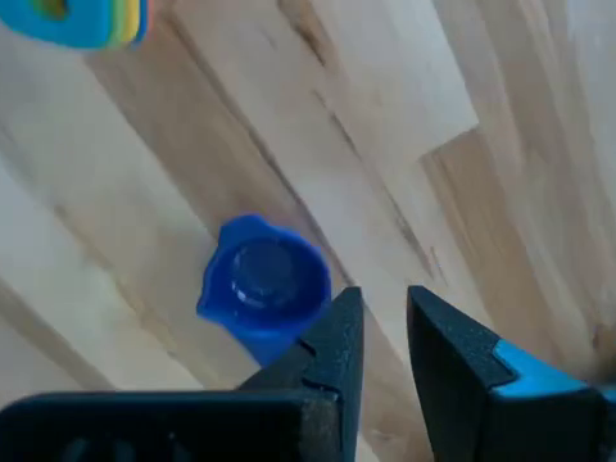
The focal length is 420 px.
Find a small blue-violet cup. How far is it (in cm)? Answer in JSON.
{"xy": [263, 282], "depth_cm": 19.0}
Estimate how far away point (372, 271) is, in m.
0.21
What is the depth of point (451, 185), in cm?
20.1
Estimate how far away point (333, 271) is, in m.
0.21
